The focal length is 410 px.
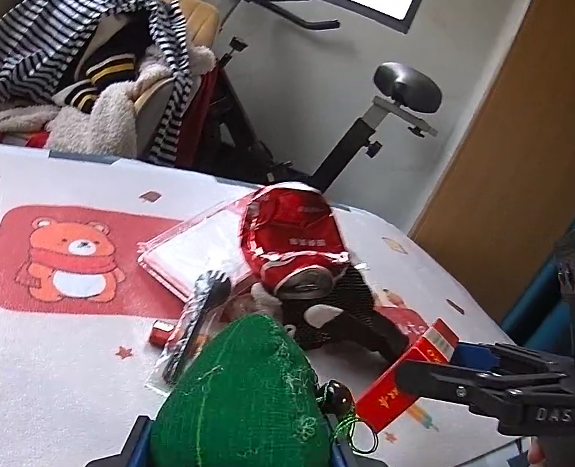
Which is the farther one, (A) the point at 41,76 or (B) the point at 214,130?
(B) the point at 214,130

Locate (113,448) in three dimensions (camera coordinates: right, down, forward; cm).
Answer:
(-10.1, 12.2, 19.5)

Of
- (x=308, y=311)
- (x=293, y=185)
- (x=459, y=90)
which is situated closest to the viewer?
(x=308, y=311)

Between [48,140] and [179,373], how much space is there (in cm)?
62.9

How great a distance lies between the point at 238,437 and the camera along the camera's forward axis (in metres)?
0.092

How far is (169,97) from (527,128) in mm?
718

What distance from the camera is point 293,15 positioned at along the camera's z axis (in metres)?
1.284

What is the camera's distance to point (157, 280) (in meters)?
0.354

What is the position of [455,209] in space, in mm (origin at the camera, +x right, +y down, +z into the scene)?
(358, -64, 815)

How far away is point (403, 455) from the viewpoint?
0.936ft

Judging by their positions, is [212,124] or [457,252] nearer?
[457,252]

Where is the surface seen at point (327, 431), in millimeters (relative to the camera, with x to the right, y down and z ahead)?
(12, 54, 102)

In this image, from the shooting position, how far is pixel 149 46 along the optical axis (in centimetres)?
80.0

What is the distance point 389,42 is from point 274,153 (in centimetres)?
58.6

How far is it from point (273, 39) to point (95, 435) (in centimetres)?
144.8

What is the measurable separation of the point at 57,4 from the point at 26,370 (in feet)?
2.830

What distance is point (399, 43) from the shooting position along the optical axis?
1.250m

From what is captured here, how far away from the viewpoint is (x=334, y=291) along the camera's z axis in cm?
33.7

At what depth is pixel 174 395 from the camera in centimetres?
10.3

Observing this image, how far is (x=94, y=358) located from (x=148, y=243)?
0.499 feet

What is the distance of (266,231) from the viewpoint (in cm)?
35.4

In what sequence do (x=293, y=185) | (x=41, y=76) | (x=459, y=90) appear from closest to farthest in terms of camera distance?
1. (x=293, y=185)
2. (x=41, y=76)
3. (x=459, y=90)

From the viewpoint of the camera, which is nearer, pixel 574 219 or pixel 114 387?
pixel 114 387
